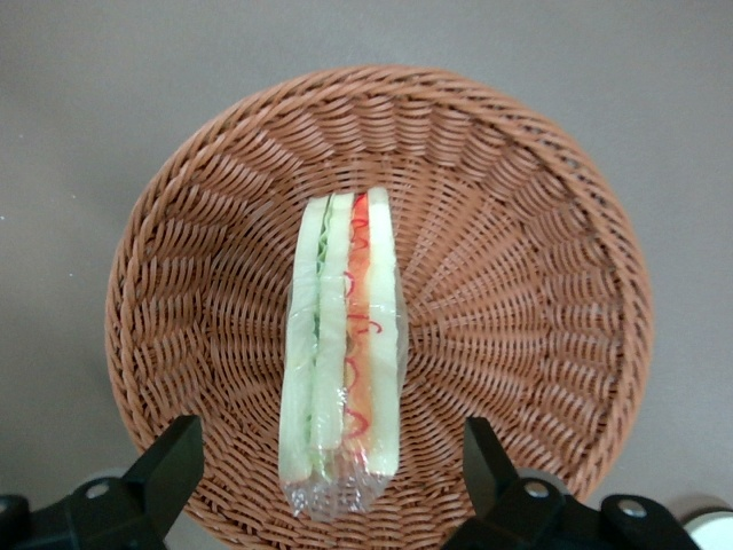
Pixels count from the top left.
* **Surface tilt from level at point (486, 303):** 2 deg
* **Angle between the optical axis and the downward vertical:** 9 deg
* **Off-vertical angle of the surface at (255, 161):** 27 deg
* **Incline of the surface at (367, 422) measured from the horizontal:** 38 deg
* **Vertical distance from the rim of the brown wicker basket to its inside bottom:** 4.7 cm
